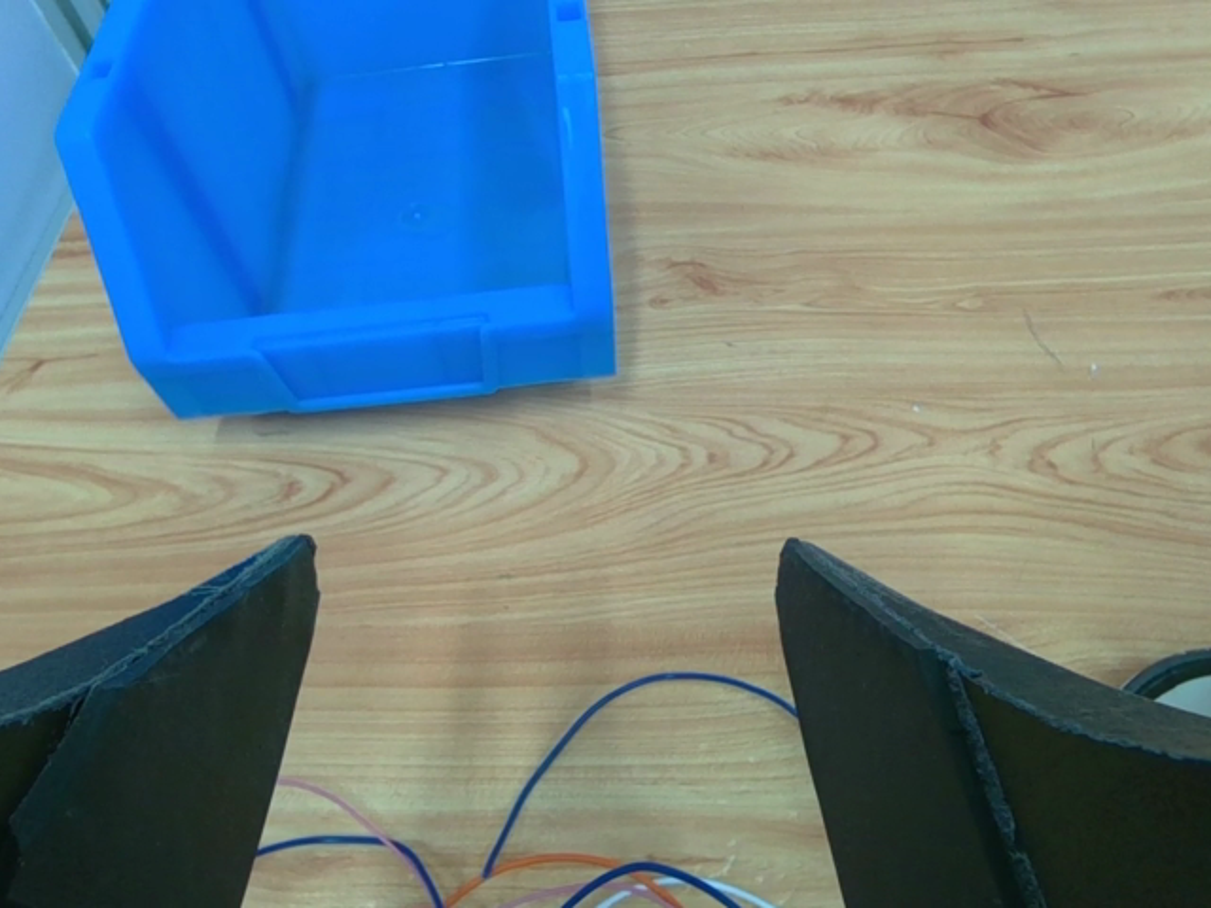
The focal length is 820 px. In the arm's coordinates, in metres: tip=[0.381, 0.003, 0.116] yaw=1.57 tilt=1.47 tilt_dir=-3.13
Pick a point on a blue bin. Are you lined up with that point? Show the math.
Blue bin: at (333, 165)
Going straight down, the gripper lands at: (583, 725)
Error right in the image ≈ -0.111 m
Error up in the image ≈ 0.258 m
Image right, in the arm's axes = (cos(yaw), sin(yaw)) = (cos(1.57), sin(1.57)) = (0.001, 1.000)
Image up, in the arm's axes = (-sin(yaw), cos(yaw)) = (-1.000, 0.001)
Move = error right * image right + error up * image up = -0.111 * (0.001, 1.000) + 0.258 * (-1.000, 0.001) = (-0.258, -0.111) m
Target = tip + move = (0.381, 0.003) + (-0.258, -0.111) = (0.123, -0.108) m
Distance to move = sqrt((-0.258)^2 + (-0.111)^2) = 0.281 m
Lined up (within 0.02 m)? 0.281 >= 0.02, so no
